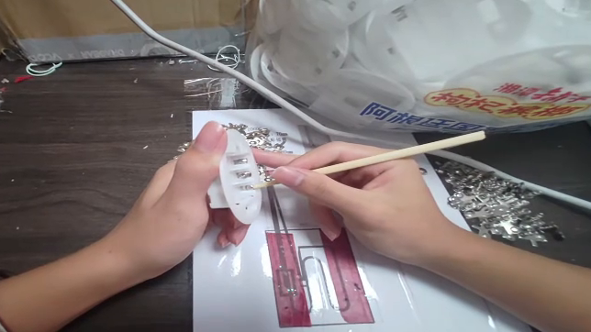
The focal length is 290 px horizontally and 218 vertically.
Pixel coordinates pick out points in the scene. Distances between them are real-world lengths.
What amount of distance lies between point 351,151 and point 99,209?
0.192 m

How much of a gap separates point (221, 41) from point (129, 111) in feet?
0.513

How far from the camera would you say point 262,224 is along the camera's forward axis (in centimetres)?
21.6

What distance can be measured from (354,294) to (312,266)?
34mm

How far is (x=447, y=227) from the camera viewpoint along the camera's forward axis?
7.45 inches

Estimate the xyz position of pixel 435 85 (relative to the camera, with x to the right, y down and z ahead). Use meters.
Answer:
(0.080, -0.063, 0.203)

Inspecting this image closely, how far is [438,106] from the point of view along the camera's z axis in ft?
0.749

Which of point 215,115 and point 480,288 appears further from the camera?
point 215,115

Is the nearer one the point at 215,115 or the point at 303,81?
the point at 303,81

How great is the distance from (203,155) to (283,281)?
0.136 m

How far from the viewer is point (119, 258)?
12.9 centimetres

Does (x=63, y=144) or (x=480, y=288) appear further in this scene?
(x=63, y=144)

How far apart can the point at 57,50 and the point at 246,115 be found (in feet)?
0.781

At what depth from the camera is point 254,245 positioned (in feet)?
0.669

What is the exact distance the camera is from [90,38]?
0.934 feet

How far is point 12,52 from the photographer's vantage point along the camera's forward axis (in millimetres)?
268

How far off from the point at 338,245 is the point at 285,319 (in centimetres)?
7.6

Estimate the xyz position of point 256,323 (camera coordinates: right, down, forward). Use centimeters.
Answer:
(-2.4, 13.1, 17.2)

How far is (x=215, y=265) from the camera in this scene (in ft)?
0.620

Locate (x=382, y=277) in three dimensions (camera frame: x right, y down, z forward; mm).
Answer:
(58, 102, 213)

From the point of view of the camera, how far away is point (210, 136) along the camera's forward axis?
0.120m
